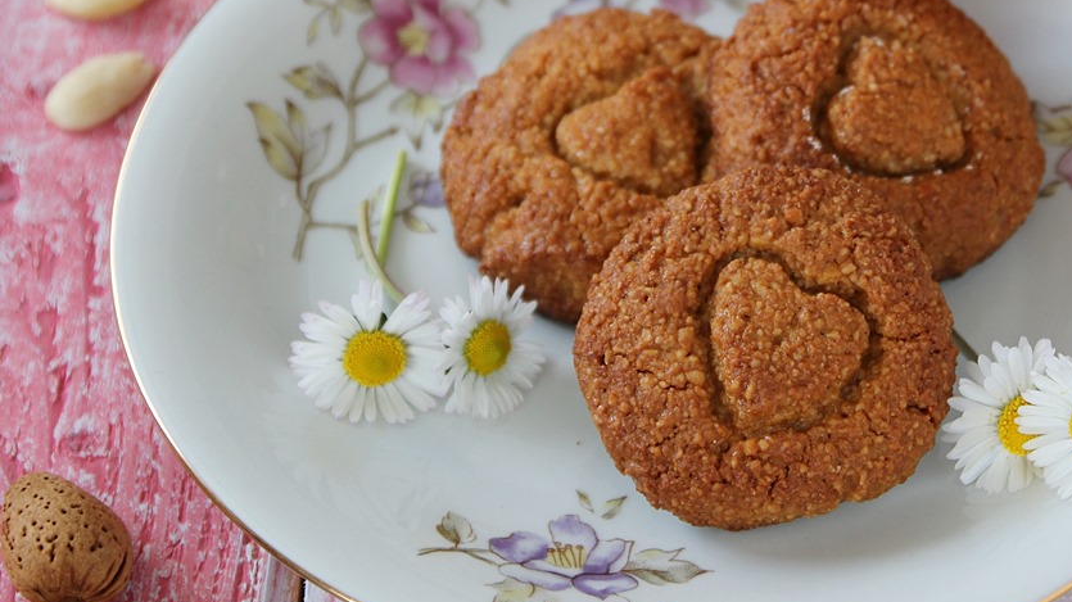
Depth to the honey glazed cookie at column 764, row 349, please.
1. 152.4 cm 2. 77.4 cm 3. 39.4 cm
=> 3
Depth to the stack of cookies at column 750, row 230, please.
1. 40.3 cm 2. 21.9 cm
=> 1
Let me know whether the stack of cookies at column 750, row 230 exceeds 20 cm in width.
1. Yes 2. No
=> 2
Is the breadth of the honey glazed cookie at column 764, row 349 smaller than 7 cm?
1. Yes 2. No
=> 1
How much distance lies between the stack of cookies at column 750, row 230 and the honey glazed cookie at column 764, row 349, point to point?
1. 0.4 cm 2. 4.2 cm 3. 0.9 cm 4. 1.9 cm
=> 4
